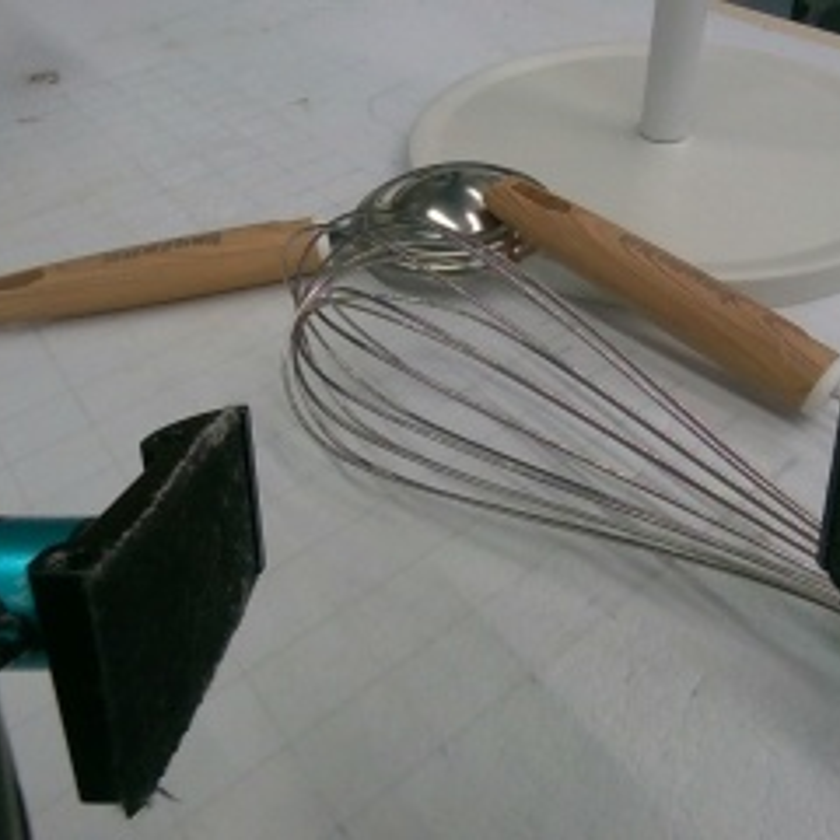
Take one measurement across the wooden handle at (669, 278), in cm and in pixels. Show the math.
True size ≈ 1.8 cm
Edge pixels: (647, 312), (682, 259)
Apparent size = √((682 - 647)² + (312 - 259)²) = 64 px
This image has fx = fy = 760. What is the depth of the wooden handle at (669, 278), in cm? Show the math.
Distance from the camera = focal length · true size / apparent size = 760 · 1.8 / 64 = 21.4 cm
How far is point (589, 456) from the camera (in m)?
0.205
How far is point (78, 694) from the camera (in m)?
0.065
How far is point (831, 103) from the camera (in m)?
0.326
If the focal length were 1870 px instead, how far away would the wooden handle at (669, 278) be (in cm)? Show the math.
Distance from the camera = focal length · true size / apparent size = 1870 · 1.8 / 64 = 52.6 cm
